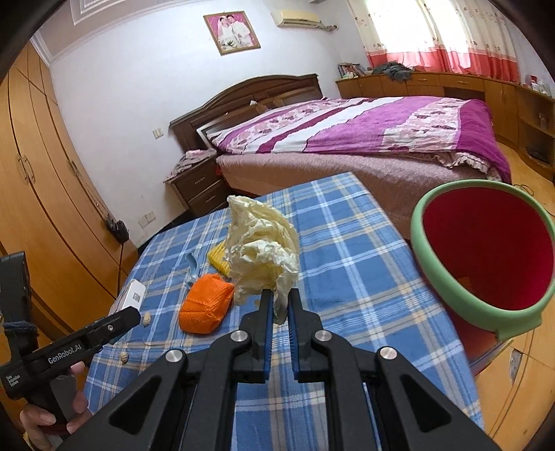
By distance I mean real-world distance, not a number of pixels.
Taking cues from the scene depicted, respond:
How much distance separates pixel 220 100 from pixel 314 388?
2356 mm

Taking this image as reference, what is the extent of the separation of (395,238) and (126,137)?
7.053 feet

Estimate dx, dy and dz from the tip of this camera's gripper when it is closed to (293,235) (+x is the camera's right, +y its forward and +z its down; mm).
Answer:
(8, 6, -40)

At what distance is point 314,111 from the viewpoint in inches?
71.17

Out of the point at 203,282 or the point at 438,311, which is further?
the point at 203,282

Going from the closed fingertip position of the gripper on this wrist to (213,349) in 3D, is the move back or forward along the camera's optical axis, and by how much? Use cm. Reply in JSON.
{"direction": "back", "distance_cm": 5.9}

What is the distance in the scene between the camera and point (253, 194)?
1.550 metres

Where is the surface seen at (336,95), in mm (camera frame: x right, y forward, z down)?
(934, 2728, -2330)

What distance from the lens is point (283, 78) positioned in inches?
81.68

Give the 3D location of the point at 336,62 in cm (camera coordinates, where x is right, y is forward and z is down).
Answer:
(96.9, 250.5, -295.1)

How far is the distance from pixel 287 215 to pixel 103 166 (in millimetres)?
1974

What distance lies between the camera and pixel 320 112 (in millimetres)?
1689

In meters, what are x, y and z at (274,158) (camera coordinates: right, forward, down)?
(-0.024, 1.135, -0.465)

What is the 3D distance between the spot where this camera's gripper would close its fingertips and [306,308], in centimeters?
10.9

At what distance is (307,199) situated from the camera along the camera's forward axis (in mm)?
413

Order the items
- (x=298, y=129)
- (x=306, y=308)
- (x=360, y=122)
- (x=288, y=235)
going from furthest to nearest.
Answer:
(x=298, y=129) → (x=360, y=122) → (x=306, y=308) → (x=288, y=235)

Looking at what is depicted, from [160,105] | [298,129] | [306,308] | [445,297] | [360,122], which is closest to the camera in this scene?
[445,297]

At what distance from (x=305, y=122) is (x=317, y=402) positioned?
179.6 centimetres

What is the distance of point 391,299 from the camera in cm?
19.5

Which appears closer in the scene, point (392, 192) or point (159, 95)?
point (392, 192)

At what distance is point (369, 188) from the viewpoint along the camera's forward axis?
27.89 inches

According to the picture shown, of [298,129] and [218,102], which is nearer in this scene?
[298,129]

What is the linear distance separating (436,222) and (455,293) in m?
0.164

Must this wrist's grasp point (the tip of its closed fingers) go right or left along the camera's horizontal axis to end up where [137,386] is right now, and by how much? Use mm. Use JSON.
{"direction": "left", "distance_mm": 48}

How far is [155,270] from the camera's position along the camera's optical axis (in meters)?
0.411

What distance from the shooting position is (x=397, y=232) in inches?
10.39

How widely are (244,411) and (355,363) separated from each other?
6.34 inches
